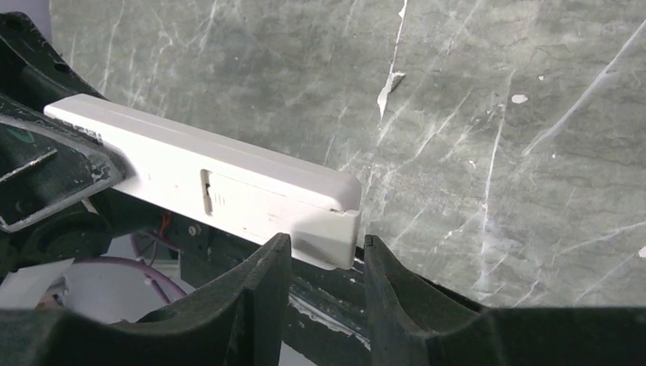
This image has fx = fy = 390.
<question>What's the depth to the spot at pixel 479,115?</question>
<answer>9 inches.</answer>
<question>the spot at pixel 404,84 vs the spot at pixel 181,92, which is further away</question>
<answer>The spot at pixel 181,92.</answer>
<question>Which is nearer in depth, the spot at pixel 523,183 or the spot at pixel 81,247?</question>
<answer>The spot at pixel 523,183.</answer>
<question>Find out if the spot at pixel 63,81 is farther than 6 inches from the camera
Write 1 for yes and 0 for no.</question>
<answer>1</answer>
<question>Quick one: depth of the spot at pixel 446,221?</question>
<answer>10 inches.</answer>
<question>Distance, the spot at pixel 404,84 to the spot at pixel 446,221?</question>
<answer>4 inches.</answer>
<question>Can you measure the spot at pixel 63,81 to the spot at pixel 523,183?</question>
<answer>10 inches.</answer>
